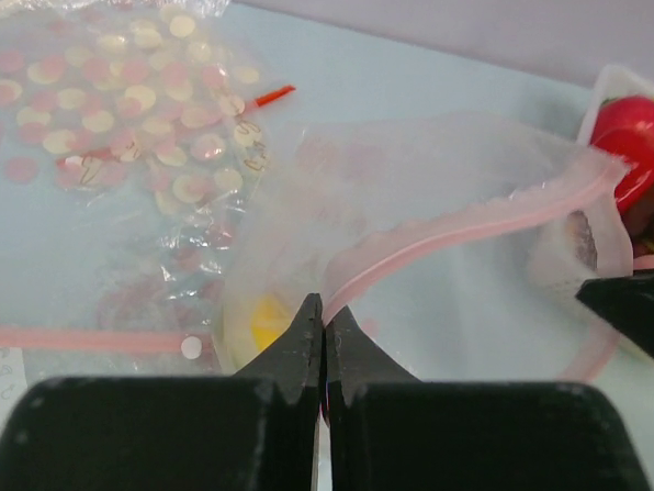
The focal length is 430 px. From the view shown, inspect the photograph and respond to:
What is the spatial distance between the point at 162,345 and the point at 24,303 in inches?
4.41

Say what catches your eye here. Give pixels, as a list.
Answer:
- orange-red zipper (469, 223)

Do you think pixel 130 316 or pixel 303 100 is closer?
pixel 130 316

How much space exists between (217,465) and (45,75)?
51.5cm

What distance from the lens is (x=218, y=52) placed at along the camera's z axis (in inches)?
19.37

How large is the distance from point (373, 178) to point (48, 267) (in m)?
0.326

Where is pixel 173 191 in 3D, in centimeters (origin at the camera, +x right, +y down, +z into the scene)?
(-14.6, -5.2, 41.1)

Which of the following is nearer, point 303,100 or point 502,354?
point 502,354

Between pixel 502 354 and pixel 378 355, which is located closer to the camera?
pixel 378 355

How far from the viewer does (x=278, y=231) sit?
0.425 metres

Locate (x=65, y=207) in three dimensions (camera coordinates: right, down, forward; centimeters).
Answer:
(-23.1, -3.4, 37.9)

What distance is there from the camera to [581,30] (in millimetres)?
593

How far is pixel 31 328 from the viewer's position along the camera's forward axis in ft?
1.087

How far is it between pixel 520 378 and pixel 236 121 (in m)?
0.394

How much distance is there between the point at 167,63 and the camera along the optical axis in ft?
1.527

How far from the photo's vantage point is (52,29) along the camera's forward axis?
0.450m

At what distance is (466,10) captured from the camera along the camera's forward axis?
561 millimetres

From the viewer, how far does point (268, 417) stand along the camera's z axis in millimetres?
36
